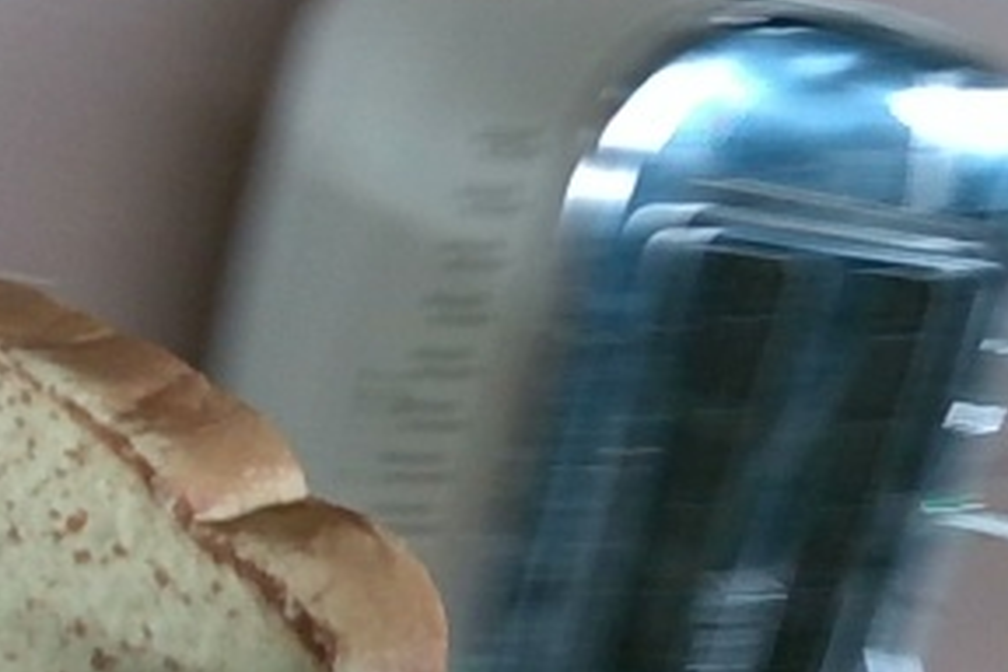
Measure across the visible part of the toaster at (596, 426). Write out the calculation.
Actual size ≈ 22.0 cm
Edge pixels: (215, 335), (930, 507)
Size in the image = √((930 - 215)² + (507 - 335)²) = 735 px
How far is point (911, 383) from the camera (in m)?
0.347
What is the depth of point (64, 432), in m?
0.166
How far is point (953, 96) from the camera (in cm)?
31.0
